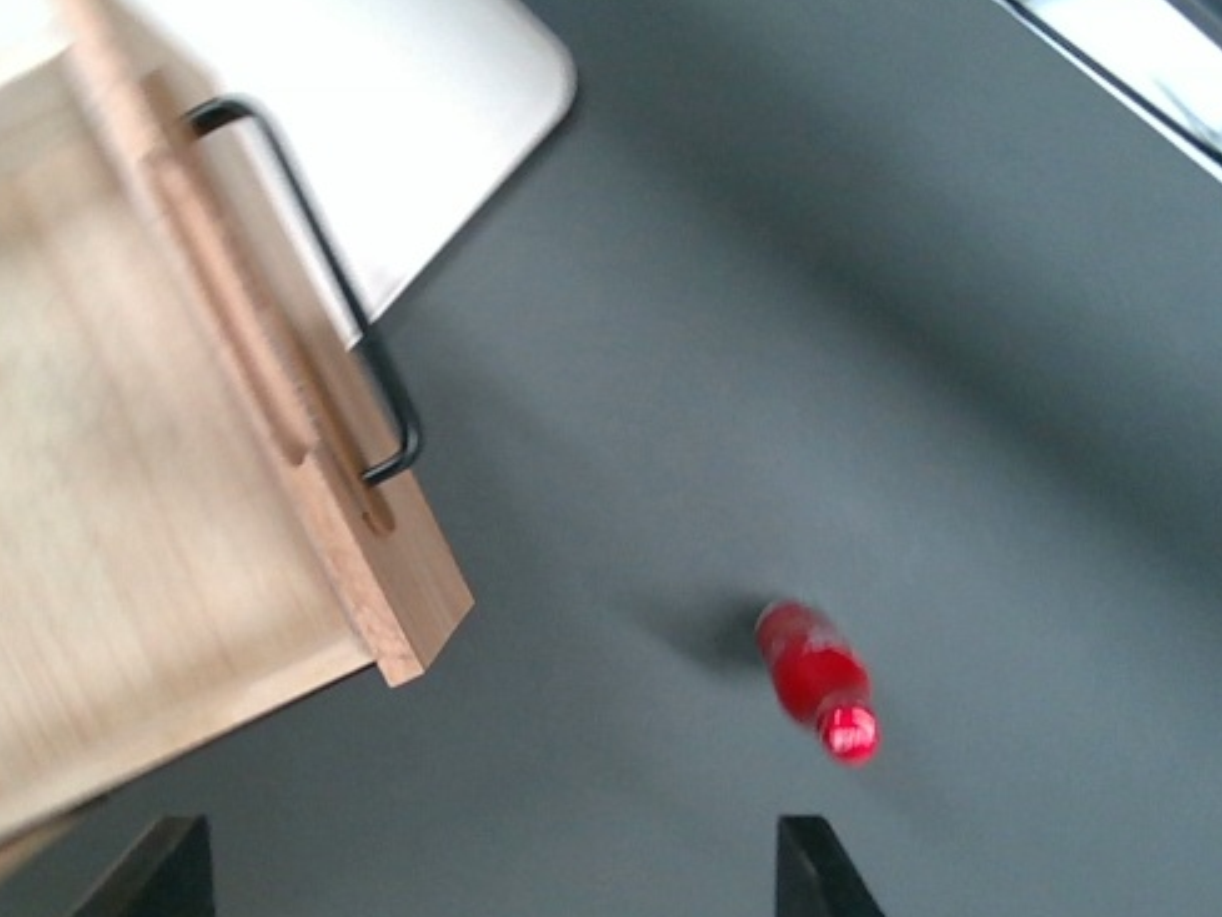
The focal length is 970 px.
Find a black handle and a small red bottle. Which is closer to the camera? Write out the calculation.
Black handle: pixel (218, 113), depth ≈ 38.0 cm
Small red bottle: pixel (818, 675), depth ≈ 51.4 cm
Comparison: 38.0 < 51.4
Closer: black handle
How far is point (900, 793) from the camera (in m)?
0.662
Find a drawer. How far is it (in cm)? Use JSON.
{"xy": [63, 525], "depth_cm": 46.7}
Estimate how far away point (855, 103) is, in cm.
60.8
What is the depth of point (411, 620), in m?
0.382
